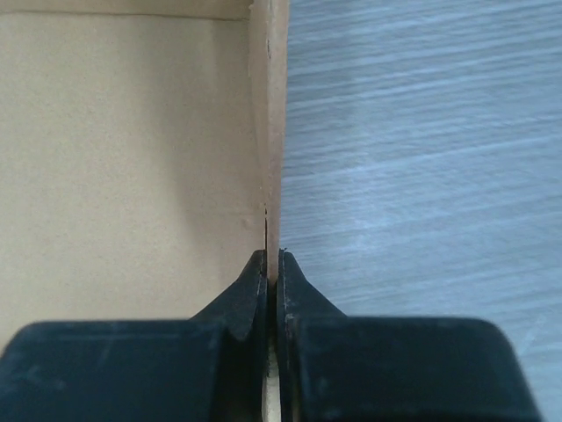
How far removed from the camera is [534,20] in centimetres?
14.7

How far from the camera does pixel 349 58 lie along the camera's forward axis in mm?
149

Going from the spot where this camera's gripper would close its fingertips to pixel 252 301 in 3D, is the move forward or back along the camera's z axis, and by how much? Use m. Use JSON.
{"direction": "back", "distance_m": 0.060}

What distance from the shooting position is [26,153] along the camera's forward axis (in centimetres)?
15.2

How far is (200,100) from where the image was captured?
5.83 inches

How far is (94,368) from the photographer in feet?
0.10

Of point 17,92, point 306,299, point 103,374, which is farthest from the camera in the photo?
point 17,92

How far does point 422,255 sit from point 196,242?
11.7cm

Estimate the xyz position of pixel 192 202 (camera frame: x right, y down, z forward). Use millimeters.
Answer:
(-39, -6, 162)

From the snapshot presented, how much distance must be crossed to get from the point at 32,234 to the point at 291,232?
4.89 inches

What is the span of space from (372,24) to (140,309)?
17.4 centimetres

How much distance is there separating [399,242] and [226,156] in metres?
0.10

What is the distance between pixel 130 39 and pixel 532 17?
0.17 meters

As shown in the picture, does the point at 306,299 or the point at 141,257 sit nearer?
the point at 306,299

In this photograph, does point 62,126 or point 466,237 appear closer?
point 62,126

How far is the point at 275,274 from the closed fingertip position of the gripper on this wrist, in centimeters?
3.6

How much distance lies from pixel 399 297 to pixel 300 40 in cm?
13.9

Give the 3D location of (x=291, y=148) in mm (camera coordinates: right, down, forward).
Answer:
(7, -31, 160)

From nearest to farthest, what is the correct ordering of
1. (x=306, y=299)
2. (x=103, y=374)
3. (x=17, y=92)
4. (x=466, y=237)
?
(x=103, y=374) → (x=306, y=299) → (x=17, y=92) → (x=466, y=237)

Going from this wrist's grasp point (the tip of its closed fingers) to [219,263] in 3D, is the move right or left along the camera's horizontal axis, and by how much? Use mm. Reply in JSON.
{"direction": "left", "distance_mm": 26}

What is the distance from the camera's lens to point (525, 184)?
0.561 feet

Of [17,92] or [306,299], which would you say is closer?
[306,299]

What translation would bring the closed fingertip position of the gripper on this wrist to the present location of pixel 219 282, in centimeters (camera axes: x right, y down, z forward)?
(-2.6, 1.6, 2.6)

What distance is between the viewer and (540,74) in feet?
0.51

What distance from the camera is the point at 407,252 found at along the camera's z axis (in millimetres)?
180

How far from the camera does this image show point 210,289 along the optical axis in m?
0.18

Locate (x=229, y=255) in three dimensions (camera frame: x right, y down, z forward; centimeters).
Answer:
(-2.3, 2.0, 17.1)
